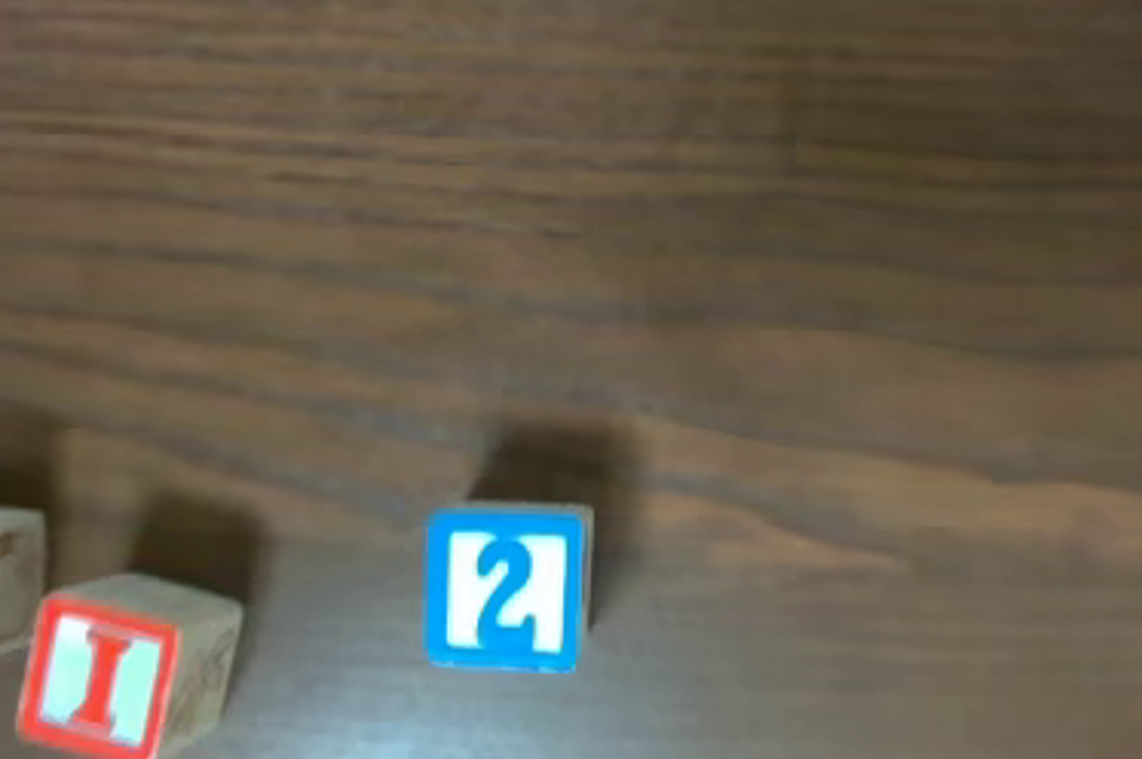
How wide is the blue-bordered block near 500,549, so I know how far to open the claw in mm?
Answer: 31
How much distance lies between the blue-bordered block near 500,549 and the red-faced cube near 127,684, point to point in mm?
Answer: 80
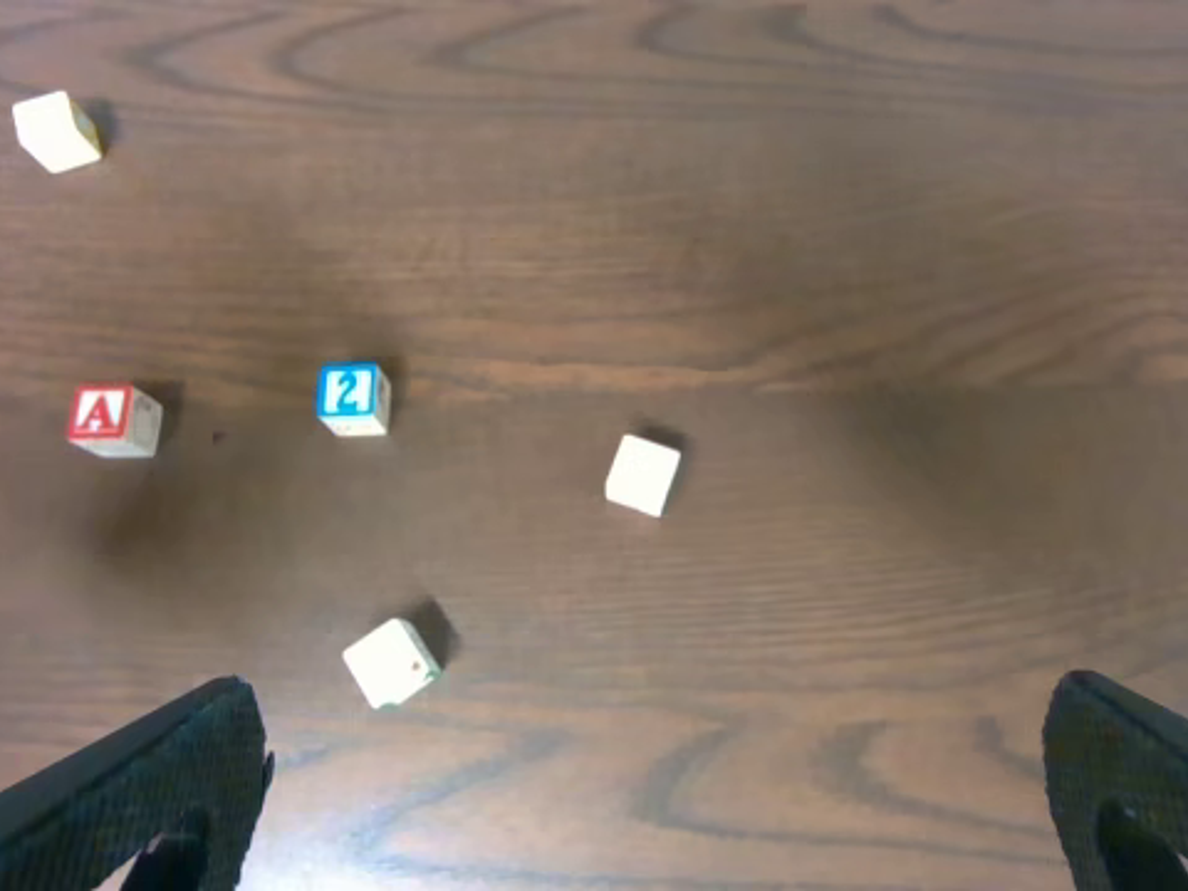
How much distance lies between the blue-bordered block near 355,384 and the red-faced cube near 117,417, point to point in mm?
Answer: 122
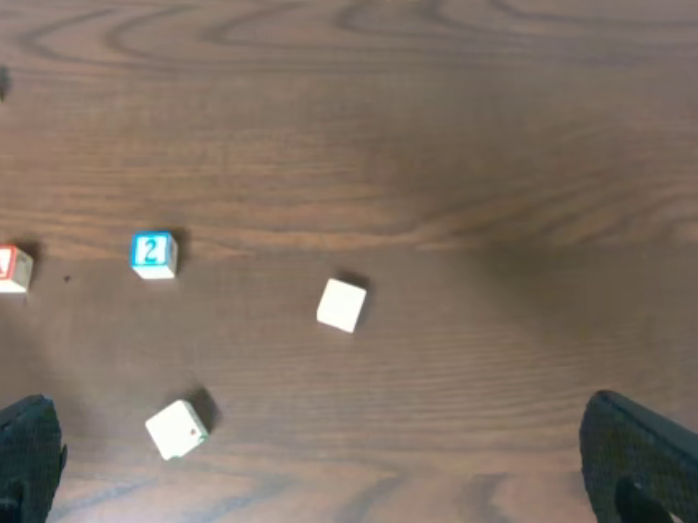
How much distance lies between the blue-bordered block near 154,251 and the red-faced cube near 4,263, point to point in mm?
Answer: 122
